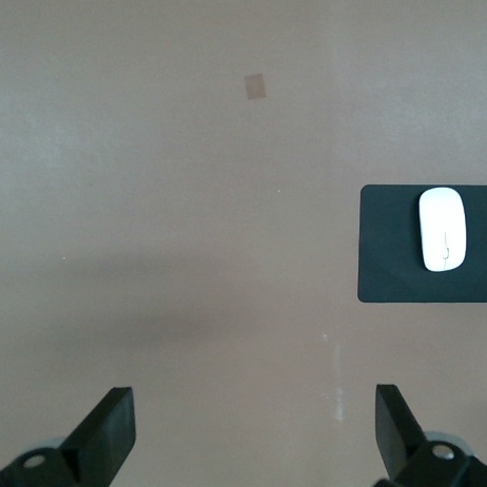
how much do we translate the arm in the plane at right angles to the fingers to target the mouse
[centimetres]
21.8 centimeters right; 6.9 centimeters up

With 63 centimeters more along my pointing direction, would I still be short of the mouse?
No

